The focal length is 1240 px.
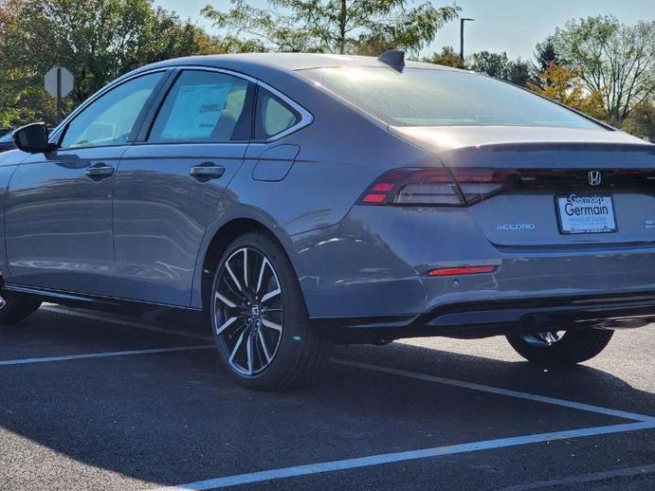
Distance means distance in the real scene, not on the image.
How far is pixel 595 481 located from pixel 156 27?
183ft

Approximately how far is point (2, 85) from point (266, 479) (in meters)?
58.1

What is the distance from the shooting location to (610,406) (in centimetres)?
584

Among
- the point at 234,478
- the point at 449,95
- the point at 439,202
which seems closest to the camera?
the point at 234,478

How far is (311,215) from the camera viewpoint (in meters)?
5.61

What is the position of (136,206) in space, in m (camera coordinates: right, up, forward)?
(-1.04, 0.21, 6.75)

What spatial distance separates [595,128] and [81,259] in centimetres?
301

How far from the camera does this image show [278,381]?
5.86 metres

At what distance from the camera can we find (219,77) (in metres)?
6.69

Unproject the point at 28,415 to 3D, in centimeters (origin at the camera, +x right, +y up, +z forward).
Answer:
(-132, -75, 546)

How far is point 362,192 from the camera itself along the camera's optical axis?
5.41 m

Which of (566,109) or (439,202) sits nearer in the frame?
(439,202)

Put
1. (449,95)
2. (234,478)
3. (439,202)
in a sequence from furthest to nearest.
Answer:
1. (449,95)
2. (439,202)
3. (234,478)

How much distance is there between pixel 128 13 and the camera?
5705cm

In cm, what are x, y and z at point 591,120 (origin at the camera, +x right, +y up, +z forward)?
(140, 66, 660)

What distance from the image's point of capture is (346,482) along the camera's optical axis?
14.3 ft

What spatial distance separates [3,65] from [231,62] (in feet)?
180

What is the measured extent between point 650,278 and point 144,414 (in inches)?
93.3

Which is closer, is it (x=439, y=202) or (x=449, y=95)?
(x=439, y=202)

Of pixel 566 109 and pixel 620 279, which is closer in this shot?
pixel 620 279

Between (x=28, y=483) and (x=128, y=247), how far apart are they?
8.64ft

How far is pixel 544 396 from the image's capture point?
610cm

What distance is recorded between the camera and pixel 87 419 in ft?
17.7
